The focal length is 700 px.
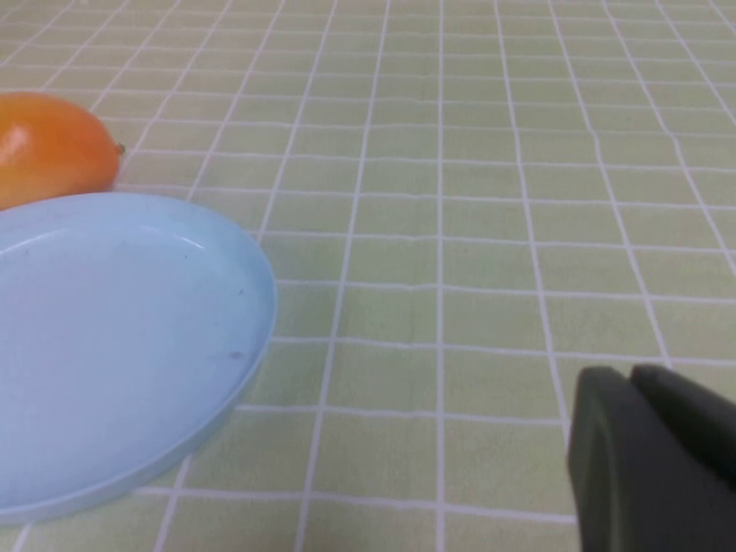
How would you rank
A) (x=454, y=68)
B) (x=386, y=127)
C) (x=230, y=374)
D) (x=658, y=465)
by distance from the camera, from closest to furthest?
(x=658, y=465)
(x=230, y=374)
(x=386, y=127)
(x=454, y=68)

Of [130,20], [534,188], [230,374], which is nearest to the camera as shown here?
[230,374]

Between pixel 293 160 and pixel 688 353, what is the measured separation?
256mm

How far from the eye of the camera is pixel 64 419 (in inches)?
11.28

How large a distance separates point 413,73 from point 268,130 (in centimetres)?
13.9

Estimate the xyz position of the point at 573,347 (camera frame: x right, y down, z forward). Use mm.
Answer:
(95, 26, 321)

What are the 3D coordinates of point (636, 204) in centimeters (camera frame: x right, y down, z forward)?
(15.8, -5.1, 41.1)

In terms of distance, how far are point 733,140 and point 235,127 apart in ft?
1.092

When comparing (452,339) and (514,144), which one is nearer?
(452,339)

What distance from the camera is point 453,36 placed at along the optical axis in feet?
1.968

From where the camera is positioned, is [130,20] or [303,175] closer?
[303,175]

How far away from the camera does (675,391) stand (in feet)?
0.342

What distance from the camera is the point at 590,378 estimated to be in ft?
0.374

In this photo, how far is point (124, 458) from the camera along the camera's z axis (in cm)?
27.3

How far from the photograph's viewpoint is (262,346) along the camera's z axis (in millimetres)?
305

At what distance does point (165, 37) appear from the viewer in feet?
1.948

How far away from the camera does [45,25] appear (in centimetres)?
60.8

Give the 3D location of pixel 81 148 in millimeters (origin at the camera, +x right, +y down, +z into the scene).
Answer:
(-153, -76, 378)

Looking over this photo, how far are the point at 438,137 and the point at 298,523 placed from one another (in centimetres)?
29.6

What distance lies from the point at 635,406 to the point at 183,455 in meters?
0.211

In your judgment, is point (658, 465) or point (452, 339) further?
point (452, 339)

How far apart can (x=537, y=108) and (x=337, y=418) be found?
31.0cm

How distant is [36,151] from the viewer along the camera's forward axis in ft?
1.172
